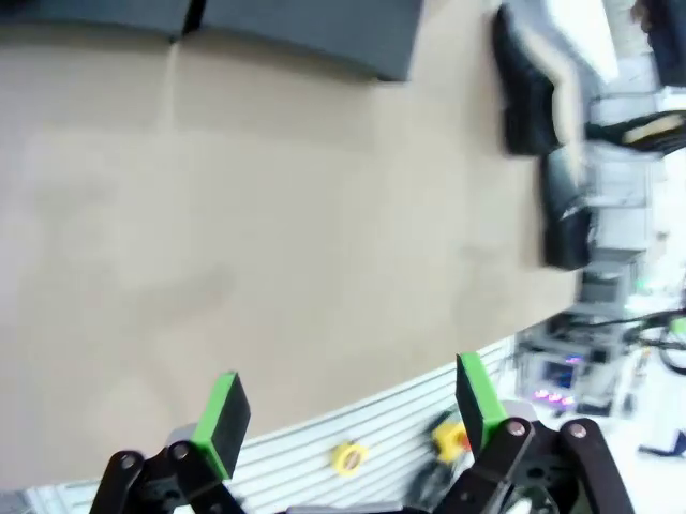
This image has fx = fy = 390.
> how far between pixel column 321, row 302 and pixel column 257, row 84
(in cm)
Around 22.6 cm.
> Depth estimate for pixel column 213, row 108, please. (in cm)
The depth is 31.0 cm.
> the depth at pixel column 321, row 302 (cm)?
Roughly 40.1 cm.
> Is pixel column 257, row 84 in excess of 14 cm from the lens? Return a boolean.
true
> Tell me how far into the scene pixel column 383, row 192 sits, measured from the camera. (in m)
0.437 m.
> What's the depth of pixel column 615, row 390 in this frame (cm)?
Looks like 217.5 cm.
